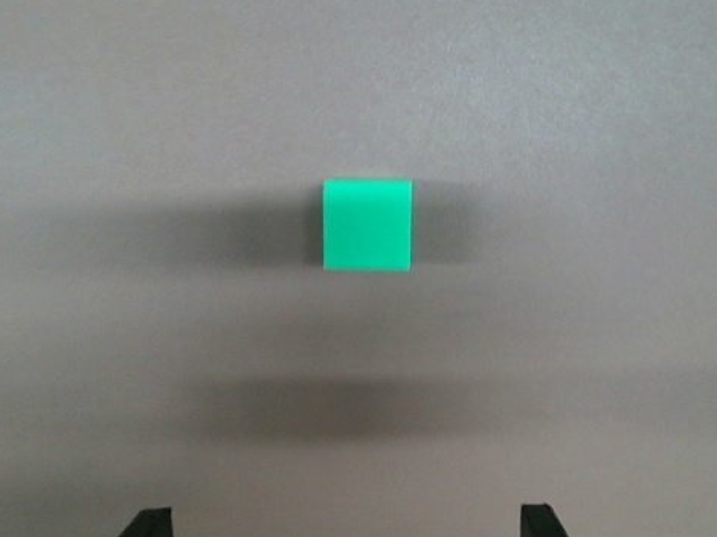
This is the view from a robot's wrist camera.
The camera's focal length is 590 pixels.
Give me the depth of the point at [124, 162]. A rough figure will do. It's 274 mm away.
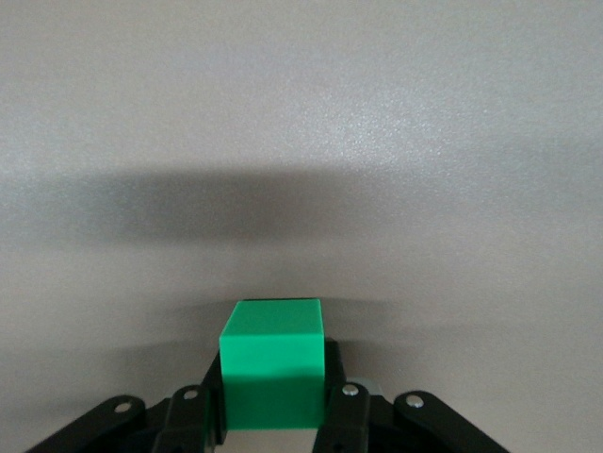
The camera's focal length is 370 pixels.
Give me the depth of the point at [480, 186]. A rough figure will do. It's 149 mm away.
